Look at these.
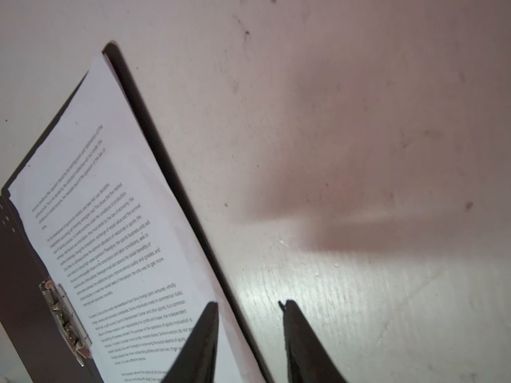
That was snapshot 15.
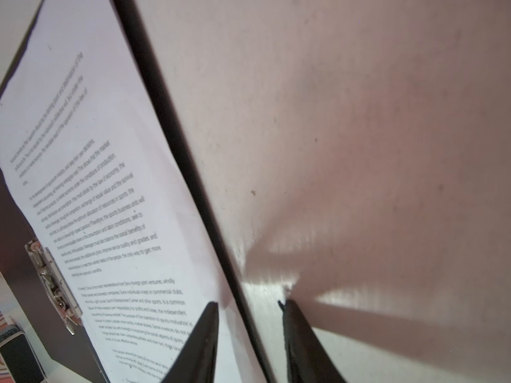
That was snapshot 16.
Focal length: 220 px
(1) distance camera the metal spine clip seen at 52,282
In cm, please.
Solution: 23.2
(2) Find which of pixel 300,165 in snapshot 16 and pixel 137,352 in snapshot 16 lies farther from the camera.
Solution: pixel 137,352 in snapshot 16
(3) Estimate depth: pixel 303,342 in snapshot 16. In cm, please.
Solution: 6.9
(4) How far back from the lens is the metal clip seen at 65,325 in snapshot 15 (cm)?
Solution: 24.9
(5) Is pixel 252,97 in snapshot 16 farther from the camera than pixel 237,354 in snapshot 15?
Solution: no
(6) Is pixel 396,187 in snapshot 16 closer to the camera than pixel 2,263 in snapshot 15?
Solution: yes
